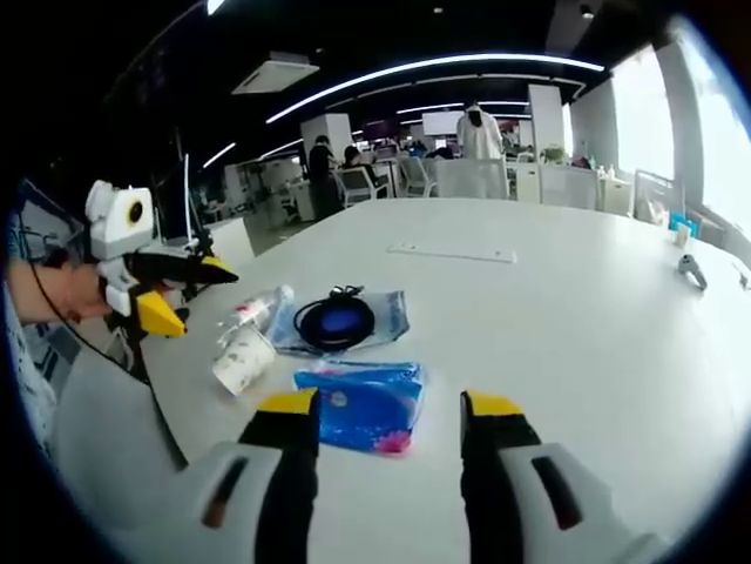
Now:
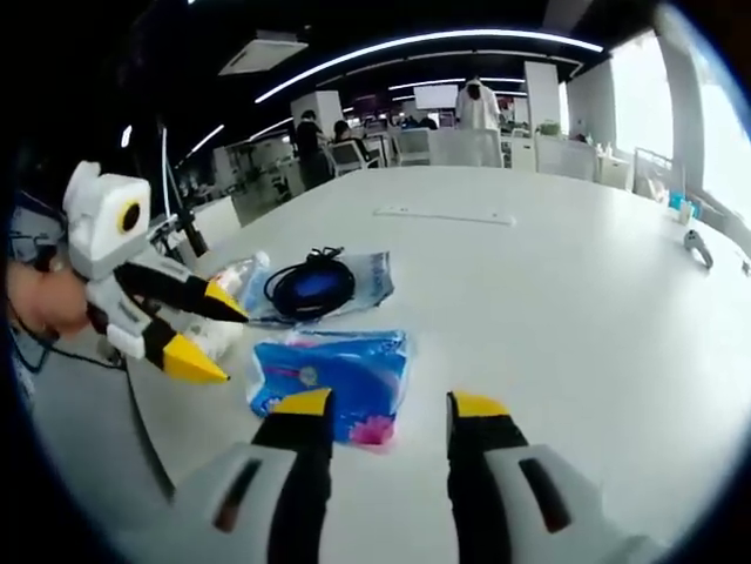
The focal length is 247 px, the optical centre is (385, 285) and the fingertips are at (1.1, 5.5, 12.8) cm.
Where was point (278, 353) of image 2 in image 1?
[312, 380]
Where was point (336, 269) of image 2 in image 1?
[357, 306]
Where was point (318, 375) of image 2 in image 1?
[348, 398]
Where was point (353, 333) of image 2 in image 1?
[375, 363]
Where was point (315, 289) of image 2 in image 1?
[339, 324]
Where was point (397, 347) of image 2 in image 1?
[412, 376]
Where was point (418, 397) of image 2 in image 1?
[431, 417]
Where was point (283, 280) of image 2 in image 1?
[309, 313]
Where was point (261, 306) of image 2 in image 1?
[289, 336]
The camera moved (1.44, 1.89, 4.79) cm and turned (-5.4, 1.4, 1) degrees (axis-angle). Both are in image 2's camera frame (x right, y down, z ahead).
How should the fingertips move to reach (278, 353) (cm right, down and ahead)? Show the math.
Same point in image 1: (312, 380)
Lens distortion: too large to triangulate
Estimated depth ≈ 19.1 cm
Right of the camera ≈ -9.2 cm
Down from the camera ≈ 5.7 cm
Offset = (right, down, depth) − fingertips = (-9.2, 5.7, 19.1) − (1.1, 5.5, 12.8) = (-10.3, 0.2, 6.3) cm
If I closed now, would that point be between the fingertips? no
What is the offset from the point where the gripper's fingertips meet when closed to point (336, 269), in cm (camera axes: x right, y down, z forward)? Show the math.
Same point in image 1: (357, 306)
Lens distortion: too large to triangulate
Estimated depth ≈ 31.4 cm
Right of the camera ≈ -6.4 cm
Down from the camera ≈ -2.1 cm
Offset = (right, down, depth) − fingertips = (-6.4, -2.1, 31.4) − (1.1, 5.5, 12.8) = (-7.5, -7.6, 18.6) cm
If I closed now, would that point be between the fingertips? no
